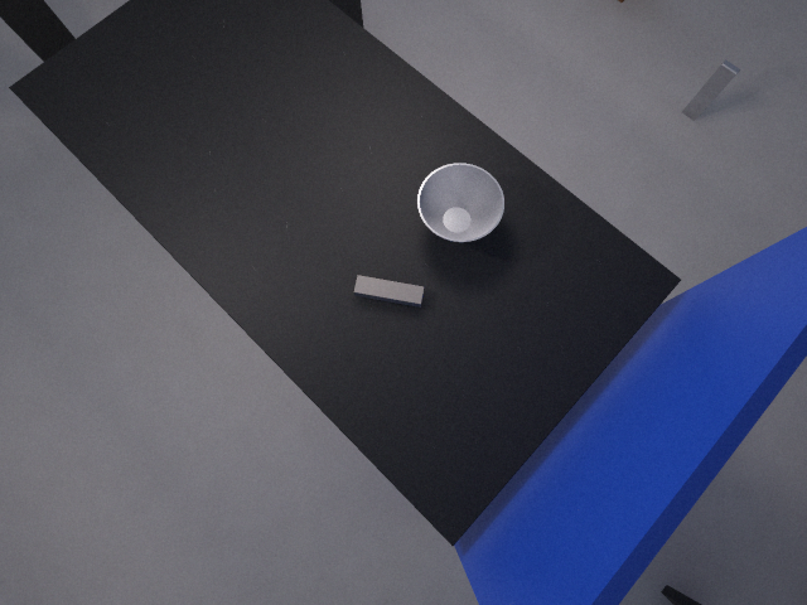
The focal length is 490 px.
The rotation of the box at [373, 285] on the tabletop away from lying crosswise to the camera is 11°.
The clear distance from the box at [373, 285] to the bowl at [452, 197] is 11.9 cm.
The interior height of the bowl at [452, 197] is 9.6 cm.
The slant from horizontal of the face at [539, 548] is 90°.
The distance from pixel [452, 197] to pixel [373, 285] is 29.5 cm.
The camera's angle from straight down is 16°.
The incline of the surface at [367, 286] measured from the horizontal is 1°.
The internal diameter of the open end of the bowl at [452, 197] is 18.9 cm.
